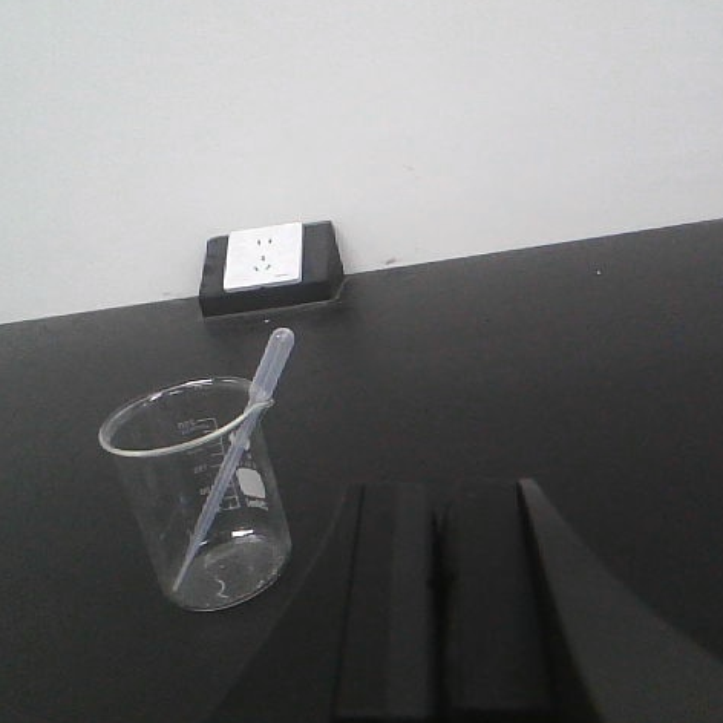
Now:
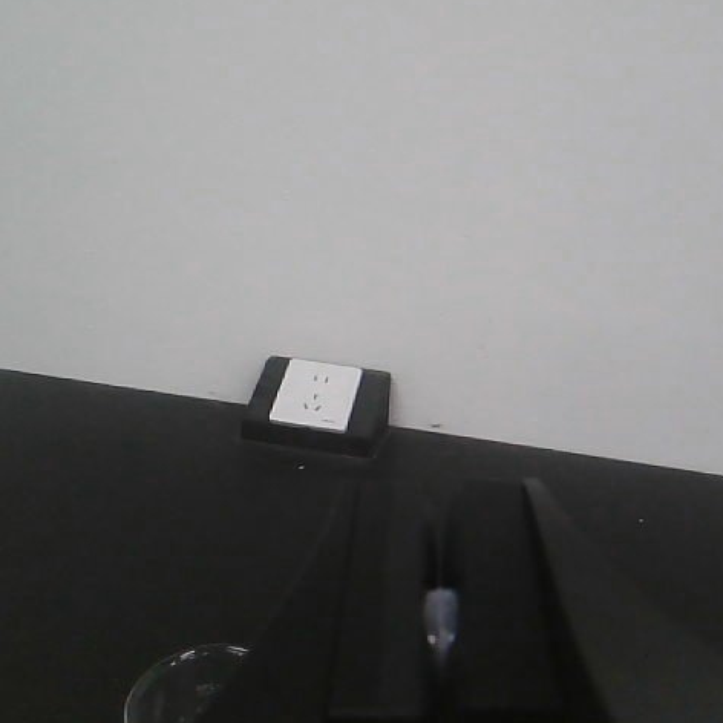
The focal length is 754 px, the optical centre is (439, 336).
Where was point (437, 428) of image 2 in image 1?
[391, 263]
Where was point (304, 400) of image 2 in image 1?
[253, 264]
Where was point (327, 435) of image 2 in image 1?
[284, 289]
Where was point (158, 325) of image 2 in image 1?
[92, 239]
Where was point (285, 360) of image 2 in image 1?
[225, 237]
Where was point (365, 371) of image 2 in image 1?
[305, 225]
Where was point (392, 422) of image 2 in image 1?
[347, 268]
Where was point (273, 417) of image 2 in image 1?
[227, 286]
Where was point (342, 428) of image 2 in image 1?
[296, 277]
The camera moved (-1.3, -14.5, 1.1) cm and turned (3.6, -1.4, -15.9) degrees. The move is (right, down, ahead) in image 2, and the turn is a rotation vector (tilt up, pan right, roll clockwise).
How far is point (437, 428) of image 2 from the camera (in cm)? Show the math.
Same point in image 1: (391, 263)
Lens distortion: small
Corrected for the turn = (391, 263) rotated by (-3.6, 1.4, 15.9) degrees = (425, 302)
Shift in y = 302 - 428 = -126 px
Pixels from centre = 302 - 336 = -34 px
Depth = (focal length * move down - pixels from centre * move ahead) / shift = (754 * (-14.5) - (-34) * 1.1) / (-126) = (-10933 - (-37.4)) / (-126) = -10895.6 / (-126) = 86.5 cm
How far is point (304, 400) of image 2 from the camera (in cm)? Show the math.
Same point in image 1: (253, 264)
Lens distortion: small
Corrected for the turn = (253, 264) rotated by (-3.6, 1.4, 15.9) degrees = (293, 266)
Shift in y = 266 - 400 = -134 px
Pixels from centre = 266 - 336 = -70 px
Depth = (focal length * move down - pixels from centre * move ahead) / shift = (754 * (-14.5) - (-70) * 1.1) / (-134) = (-10933 - (-77)) / (-134) = -10856 / (-134) = 81.0 cm
